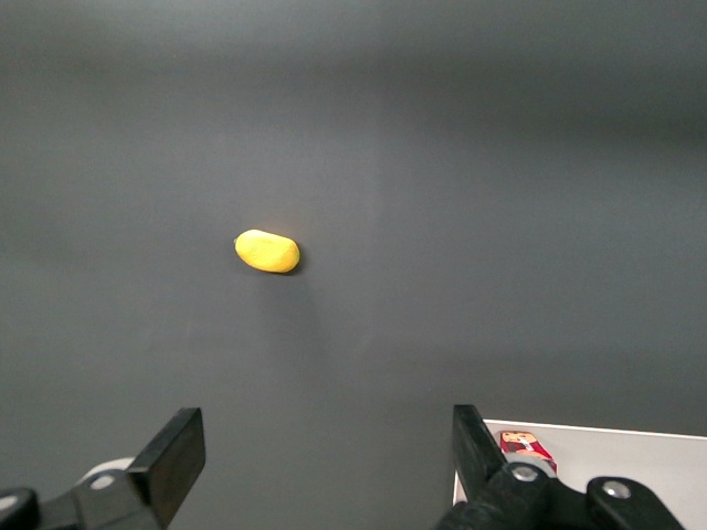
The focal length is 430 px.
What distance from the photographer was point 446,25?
55.2 cm

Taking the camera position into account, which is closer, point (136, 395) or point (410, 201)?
point (410, 201)

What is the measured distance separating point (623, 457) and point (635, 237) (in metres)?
0.295

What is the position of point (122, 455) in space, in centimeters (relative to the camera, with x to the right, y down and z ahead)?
(-33.7, 26.5, 61.1)

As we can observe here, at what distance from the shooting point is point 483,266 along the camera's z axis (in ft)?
1.866

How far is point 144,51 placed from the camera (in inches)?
22.70

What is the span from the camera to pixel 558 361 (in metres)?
0.570

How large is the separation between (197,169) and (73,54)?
0.759 ft

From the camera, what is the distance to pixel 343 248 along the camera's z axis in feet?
1.895

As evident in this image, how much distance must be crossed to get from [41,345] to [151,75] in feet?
1.349

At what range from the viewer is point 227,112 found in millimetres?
575

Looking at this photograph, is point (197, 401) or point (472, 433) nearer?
point (472, 433)

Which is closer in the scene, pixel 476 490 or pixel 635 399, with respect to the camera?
pixel 476 490

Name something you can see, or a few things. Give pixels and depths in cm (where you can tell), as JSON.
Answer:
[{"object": "tray", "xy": [631, 470]}, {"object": "red cookie box", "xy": [528, 446], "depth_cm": 55.8}]

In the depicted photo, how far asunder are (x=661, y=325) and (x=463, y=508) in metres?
0.609

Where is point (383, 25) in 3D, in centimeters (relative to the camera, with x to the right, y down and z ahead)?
(3.5, -32.0, 55.7)

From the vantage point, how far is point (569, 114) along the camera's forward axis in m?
0.550

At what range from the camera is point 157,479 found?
11.5cm
